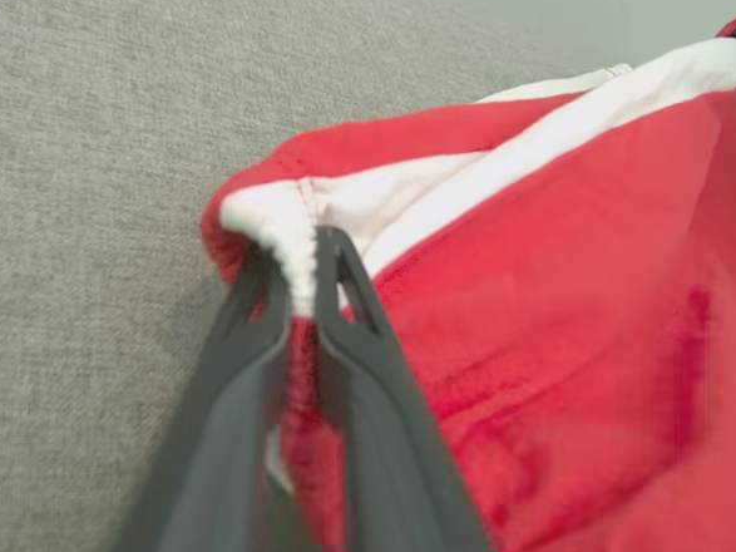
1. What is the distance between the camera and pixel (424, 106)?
8 inches
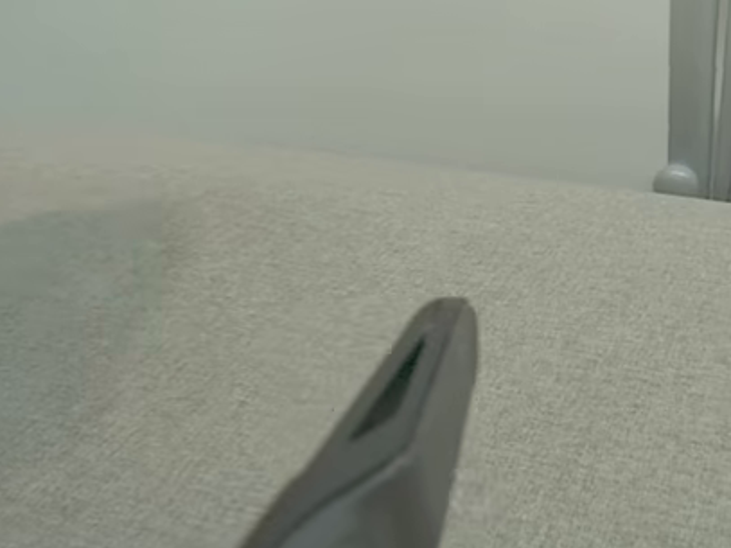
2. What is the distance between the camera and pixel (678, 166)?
28 inches
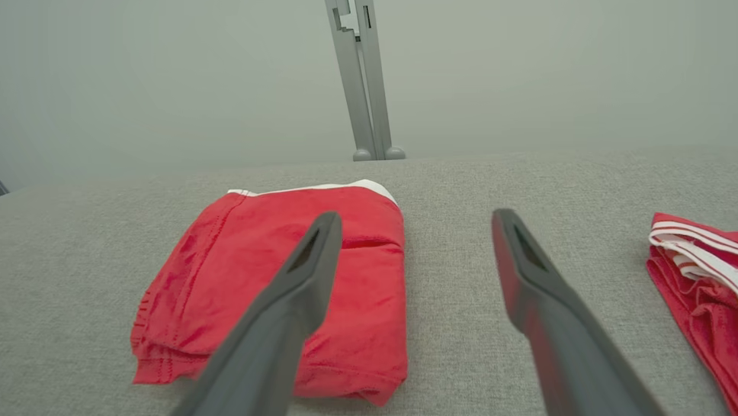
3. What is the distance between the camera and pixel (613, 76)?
24 inches
